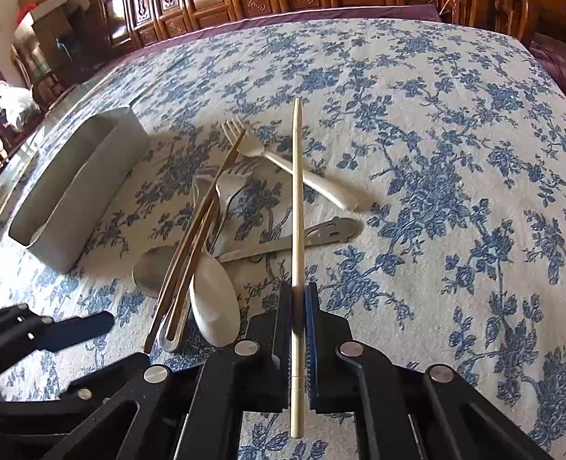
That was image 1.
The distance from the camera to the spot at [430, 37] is 14 inches.
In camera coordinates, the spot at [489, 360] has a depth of 5 inches.
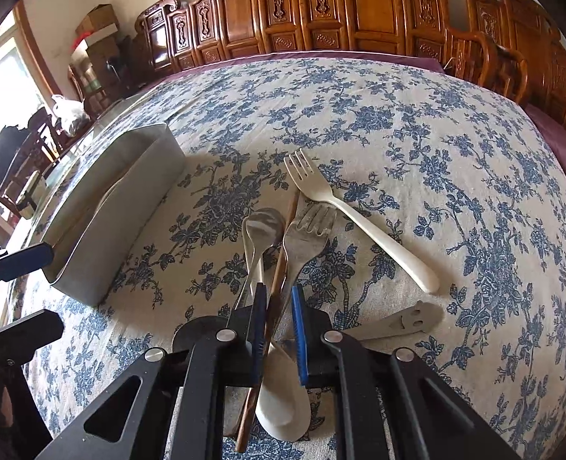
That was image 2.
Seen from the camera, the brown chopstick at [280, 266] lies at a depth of 5 inches.
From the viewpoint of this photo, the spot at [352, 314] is 5 inches away.
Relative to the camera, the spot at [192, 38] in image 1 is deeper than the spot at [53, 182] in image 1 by 29 inches.
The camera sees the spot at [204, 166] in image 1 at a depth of 11 inches.
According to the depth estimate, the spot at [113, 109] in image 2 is 25 inches from the camera.
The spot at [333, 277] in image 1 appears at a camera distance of 7 inches.
